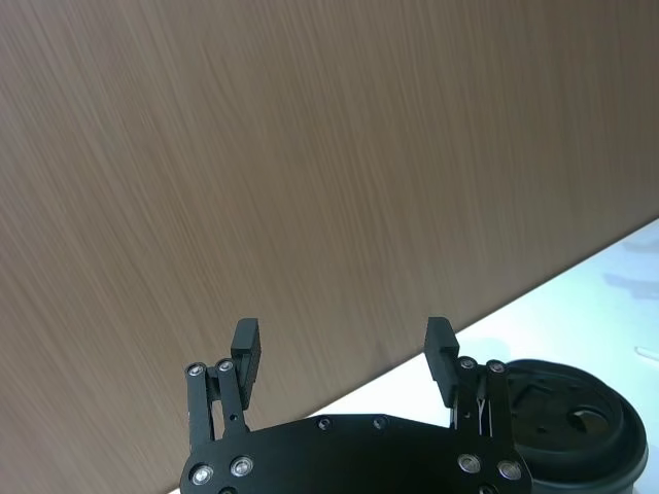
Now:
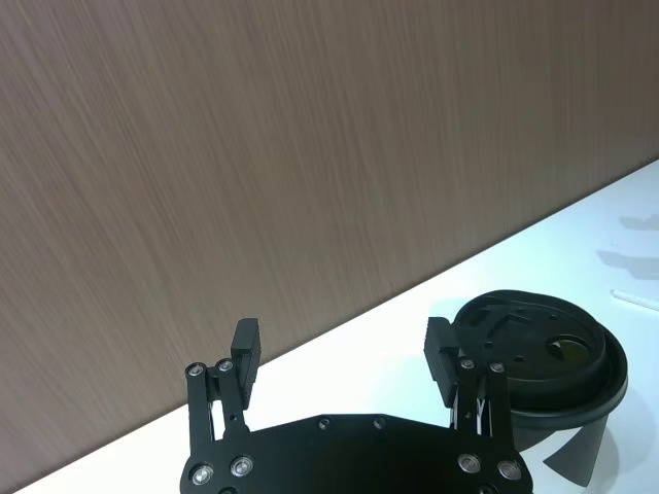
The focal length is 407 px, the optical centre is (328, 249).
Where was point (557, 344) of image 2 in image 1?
[578, 414]
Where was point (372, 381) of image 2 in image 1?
hidden
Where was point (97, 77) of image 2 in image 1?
[155, 169]
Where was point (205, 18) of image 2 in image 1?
[246, 113]
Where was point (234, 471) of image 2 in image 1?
on the gripper
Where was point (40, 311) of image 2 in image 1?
[97, 375]
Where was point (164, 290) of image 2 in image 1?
[206, 353]
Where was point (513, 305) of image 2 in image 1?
[535, 374]
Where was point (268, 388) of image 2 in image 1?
hidden
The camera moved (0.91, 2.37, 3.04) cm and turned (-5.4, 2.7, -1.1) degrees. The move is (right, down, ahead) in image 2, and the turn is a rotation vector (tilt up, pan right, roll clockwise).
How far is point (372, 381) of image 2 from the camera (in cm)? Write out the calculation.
In image 1: hidden, so can't triangulate
Depth by eye ≈ 35.3 cm
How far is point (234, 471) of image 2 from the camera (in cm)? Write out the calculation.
In image 1: it moves with the camera, so can't triangulate
Depth by eye ≈ 11.3 cm
